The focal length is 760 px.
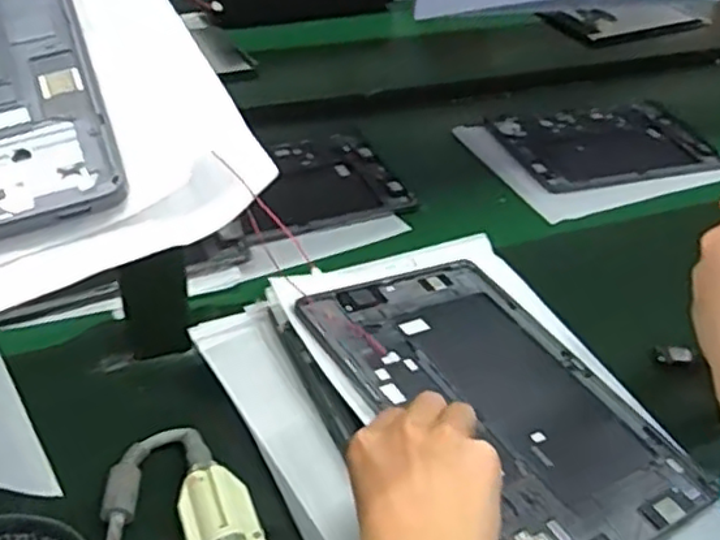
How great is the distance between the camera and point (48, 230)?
0.786ft

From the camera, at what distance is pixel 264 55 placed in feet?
3.593

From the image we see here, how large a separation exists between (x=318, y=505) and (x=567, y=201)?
0.496 meters

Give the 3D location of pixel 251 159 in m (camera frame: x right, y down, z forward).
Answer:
(-0.034, -0.034, 0.241)

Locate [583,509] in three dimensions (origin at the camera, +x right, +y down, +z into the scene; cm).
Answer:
(13.0, 13.9, 43.0)

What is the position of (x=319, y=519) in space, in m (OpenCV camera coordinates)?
(-0.024, 0.149, 0.444)

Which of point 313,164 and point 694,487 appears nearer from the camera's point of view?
point 694,487

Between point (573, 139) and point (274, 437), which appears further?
point (573, 139)

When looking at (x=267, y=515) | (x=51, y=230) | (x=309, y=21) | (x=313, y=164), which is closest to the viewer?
(x=51, y=230)

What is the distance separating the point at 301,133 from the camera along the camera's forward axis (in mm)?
890

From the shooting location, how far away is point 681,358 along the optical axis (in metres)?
0.621

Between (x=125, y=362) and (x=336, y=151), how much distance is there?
1.255 feet

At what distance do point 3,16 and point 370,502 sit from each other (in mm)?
249

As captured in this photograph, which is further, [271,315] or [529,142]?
[529,142]

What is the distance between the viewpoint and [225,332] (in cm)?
55.0

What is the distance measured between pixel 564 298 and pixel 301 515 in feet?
1.138

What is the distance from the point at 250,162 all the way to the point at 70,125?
0.066 m

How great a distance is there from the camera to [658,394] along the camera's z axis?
23.48 inches

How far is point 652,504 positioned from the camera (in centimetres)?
44.3

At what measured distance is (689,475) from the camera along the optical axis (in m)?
0.470

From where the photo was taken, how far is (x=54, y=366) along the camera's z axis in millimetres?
564

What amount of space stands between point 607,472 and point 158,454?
0.293 meters

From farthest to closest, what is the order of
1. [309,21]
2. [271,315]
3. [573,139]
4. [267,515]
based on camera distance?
1. [309,21]
2. [573,139]
3. [271,315]
4. [267,515]
